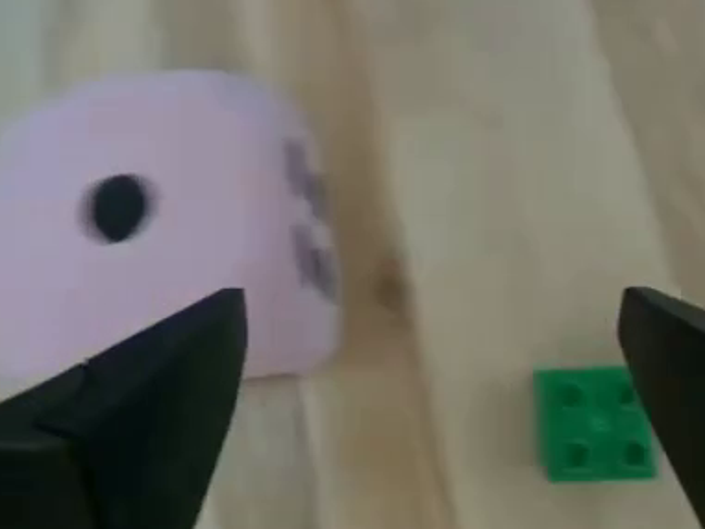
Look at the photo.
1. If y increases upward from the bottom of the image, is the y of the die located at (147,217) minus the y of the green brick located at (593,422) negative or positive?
positive
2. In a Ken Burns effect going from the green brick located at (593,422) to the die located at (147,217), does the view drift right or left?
left
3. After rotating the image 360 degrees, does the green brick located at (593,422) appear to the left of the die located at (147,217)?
no
